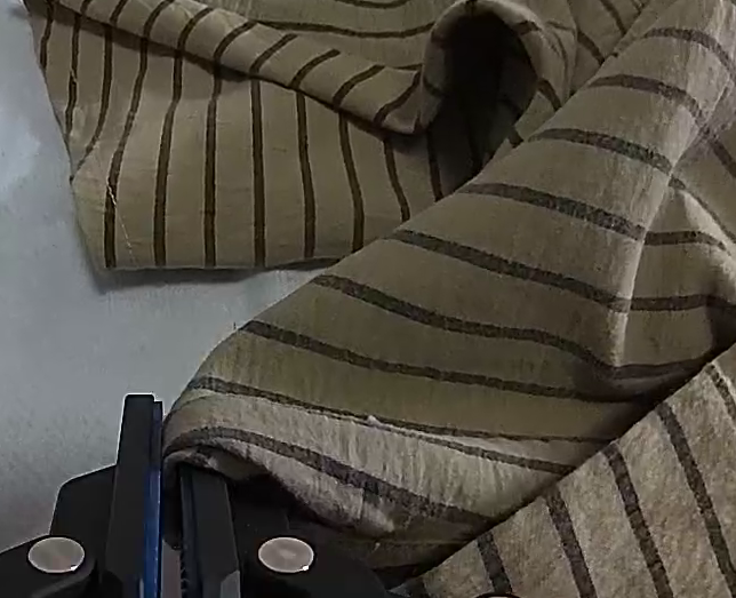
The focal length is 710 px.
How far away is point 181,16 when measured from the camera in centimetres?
19.0

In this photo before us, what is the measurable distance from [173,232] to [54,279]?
1.41 inches

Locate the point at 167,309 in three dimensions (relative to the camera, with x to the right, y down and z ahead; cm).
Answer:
(-5.0, 0.3, 17.2)

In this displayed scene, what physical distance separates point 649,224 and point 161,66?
0.487ft

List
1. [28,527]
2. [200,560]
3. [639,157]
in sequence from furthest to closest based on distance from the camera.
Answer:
[28,527] → [639,157] → [200,560]

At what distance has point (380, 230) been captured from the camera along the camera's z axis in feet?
0.57

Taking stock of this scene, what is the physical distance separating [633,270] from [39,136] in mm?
170

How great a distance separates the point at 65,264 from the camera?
0.17 meters

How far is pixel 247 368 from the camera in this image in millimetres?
114

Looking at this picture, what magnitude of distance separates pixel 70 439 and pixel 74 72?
115mm

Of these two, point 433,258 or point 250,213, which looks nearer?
point 433,258

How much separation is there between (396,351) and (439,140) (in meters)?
0.08

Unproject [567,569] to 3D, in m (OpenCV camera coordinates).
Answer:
(0.033, 0.041, 0.101)

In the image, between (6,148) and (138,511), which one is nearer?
(138,511)

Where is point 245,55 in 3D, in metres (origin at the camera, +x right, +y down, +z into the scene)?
(-0.033, -0.069, 0.188)

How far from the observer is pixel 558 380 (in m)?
0.11

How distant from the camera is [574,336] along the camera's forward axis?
0.358 ft

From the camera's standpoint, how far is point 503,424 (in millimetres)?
112

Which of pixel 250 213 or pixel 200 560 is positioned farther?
pixel 250 213

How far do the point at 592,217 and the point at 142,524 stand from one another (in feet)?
0.26

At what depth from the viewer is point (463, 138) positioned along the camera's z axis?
17.9 centimetres

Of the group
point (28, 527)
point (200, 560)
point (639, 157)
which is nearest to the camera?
point (200, 560)

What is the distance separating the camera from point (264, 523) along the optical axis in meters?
0.09
